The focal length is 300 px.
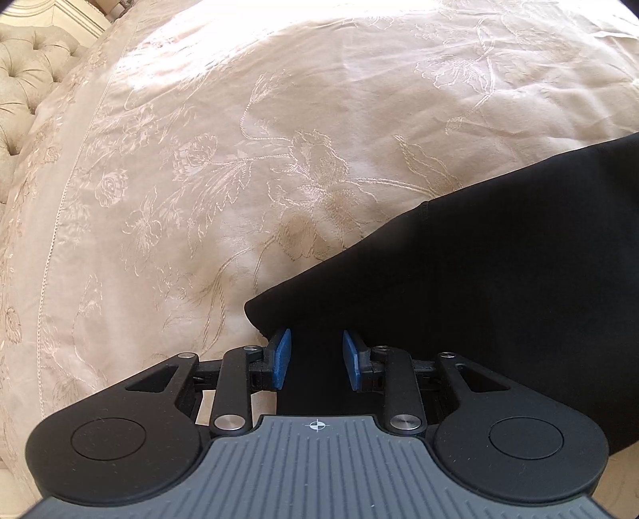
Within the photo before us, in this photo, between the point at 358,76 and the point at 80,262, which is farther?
the point at 80,262

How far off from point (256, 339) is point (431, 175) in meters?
0.121

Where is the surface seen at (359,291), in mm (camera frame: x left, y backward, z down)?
(-20, -130, 12)

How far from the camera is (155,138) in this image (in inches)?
9.33

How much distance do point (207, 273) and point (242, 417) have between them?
120mm

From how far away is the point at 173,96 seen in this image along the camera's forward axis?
0.256 metres

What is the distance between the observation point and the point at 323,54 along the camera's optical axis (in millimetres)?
185

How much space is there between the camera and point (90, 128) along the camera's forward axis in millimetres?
300

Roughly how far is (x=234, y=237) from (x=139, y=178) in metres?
0.140

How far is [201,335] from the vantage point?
0.522 ft

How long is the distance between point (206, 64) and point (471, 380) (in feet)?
1.181

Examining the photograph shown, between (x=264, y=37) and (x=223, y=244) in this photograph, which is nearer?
(x=223, y=244)

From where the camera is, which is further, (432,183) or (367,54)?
(367,54)

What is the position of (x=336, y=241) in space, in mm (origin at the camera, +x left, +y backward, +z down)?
(-11, -142, -11)

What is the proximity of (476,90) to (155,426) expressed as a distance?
8.21 inches

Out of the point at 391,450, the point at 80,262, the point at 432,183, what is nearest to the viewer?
the point at 391,450

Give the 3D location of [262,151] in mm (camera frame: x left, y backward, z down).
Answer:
(33, -176, -72)

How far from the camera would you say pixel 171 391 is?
0.068 m

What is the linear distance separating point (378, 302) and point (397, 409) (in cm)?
6.8

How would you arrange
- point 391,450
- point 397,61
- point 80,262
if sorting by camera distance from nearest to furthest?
1. point 391,450
2. point 397,61
3. point 80,262

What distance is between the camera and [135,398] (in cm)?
6.2

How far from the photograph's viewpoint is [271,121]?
0.182m

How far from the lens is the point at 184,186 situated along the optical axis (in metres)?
0.196
